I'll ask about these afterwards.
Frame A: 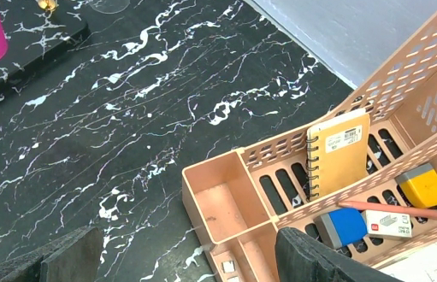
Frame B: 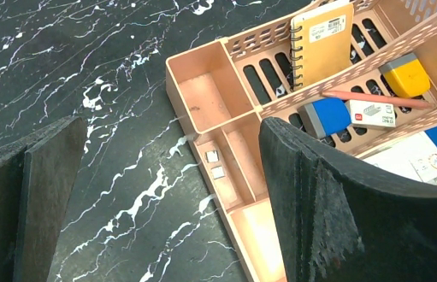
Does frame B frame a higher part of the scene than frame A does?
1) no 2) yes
1)

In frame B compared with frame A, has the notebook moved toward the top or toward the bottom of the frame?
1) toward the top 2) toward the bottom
1)

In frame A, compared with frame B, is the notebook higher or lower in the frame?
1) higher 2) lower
2)

